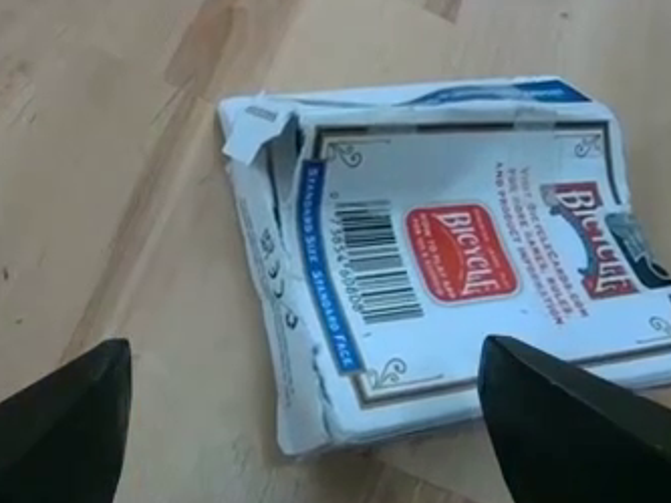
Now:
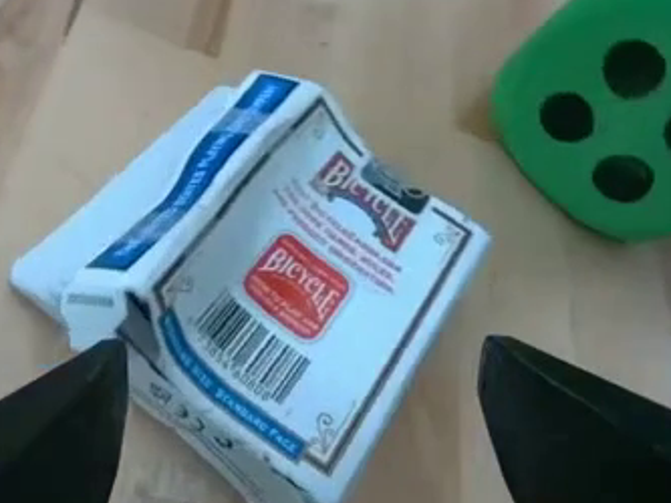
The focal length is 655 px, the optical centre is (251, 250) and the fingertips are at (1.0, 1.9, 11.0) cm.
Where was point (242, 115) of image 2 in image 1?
[510, 90]
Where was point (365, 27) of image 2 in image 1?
[611, 0]
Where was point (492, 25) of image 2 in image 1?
out of view
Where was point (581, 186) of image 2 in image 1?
out of view
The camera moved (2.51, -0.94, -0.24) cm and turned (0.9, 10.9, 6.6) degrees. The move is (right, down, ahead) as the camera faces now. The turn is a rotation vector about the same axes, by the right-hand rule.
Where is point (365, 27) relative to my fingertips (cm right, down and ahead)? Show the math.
In image 1: (611, 0)
Lens distortion: small
Without the rotation = (611, 0) rotated by (-0.9, -10.9, -6.6) degrees = (434, 0)
Parallax in x = 434 − 365 = 69 px
Pixels from centre = 434 − 251 = 183 px
Depth = (focal length × move right − pixels from centre × move ahead) ÷ parallax = (655 × 2.51 − 183 × (-0.24)) ÷ 69 = (1644.05 − (-43.92)) ÷ 69 = 1687.97 ÷ 69 = 24.5 cm
Right of the camera = (x − centre x) × depth ÷ focal length = (365 − 251) × 24.5 ÷ 655 = 4.3 cm
Down from the camera = (y − centre y) × depth ÷ focal length = (27 − 250) × 24.5 ÷ 655 = -8.3 cm
From the fingertips = (right, down, depth) − fingertips = (4.3, -8.3, 24.5) − (1.0, 1.9, 11.0) = (3.3, -10.2, 13.5) cm
Would closing now pinch that exact spot? no
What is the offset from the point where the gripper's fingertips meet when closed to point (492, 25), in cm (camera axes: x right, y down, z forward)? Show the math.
In image 1: out of view, so can't triangulate
Estimated depth ≈ 26.9 cm
Right of the camera = (x − centre x) × depth ÷ focal length = (492 − 251) × 26.9 ÷ 655 = 9.9 cm
Down from the camera = (y − centre y) × depth ÷ focal length = (25 − 250) × 26.9 ÷ 655 = -9.2 cm
From the fingertips = (right, down, depth) − fingertips = (9.9, -9.2, 26.9) − (1.0, 1.9, 11.0) = (8.9, -11.1, 15.9) cm
Would closing now pinch that exact spot? no
